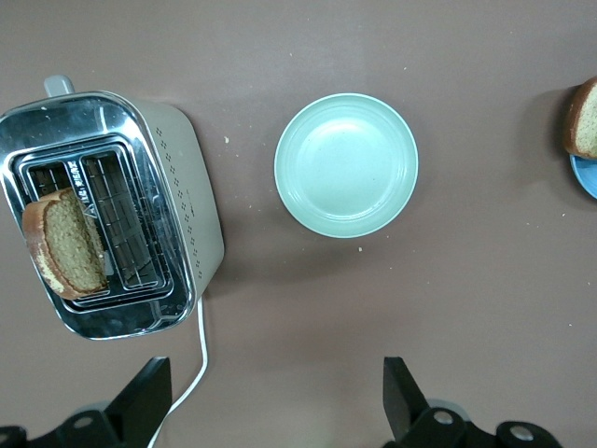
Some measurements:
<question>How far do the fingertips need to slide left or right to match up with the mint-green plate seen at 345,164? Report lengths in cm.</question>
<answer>7.3 cm right.</answer>
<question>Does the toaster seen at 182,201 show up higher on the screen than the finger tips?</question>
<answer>Yes.</answer>
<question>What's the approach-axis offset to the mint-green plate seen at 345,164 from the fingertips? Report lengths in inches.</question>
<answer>14.4 in.</answer>
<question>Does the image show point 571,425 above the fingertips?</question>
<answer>No.</answer>
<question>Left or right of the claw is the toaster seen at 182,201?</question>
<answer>Left.</answer>
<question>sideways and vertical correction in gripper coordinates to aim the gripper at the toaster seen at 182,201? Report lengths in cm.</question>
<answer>11.7 cm left, 7.1 cm up.</answer>
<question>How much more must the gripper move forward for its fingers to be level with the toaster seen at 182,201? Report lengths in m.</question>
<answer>0.226 m.</answer>
